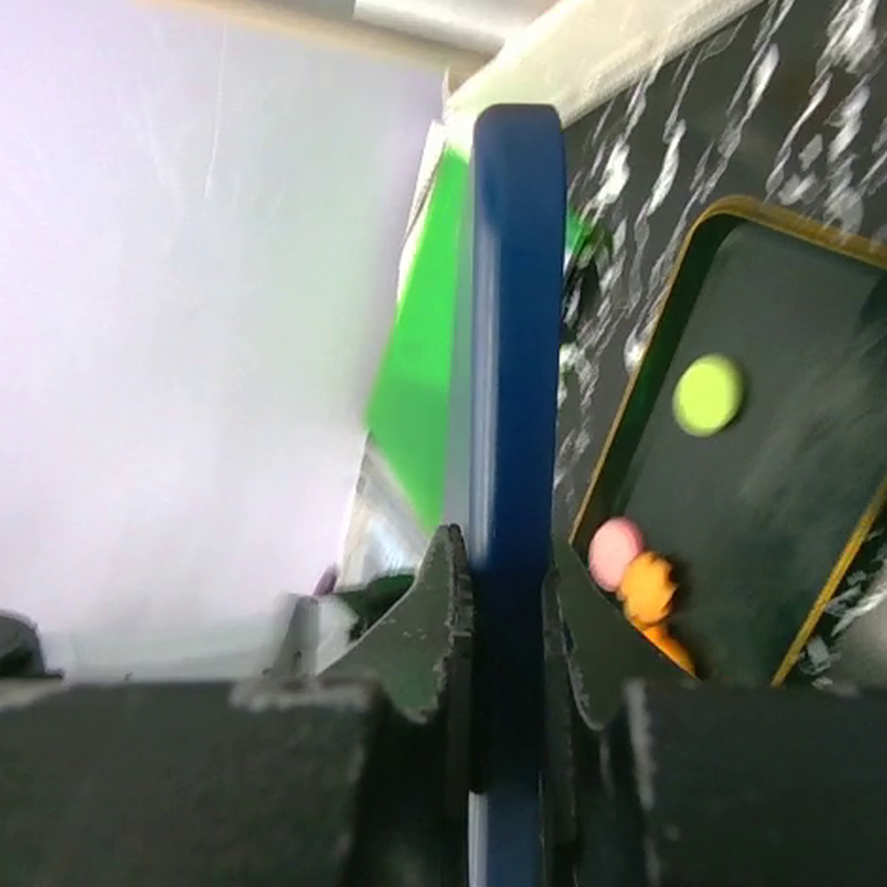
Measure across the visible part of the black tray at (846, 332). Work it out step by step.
True size ~ 25.9 cm
Edge pixels: (680, 638), (852, 236)
Size in pixels = sqrt((852 - 680)**2 + (638 - 236)**2) = 437 px
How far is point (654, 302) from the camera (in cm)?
50.2
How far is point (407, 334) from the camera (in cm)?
75.7
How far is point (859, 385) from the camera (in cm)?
37.9
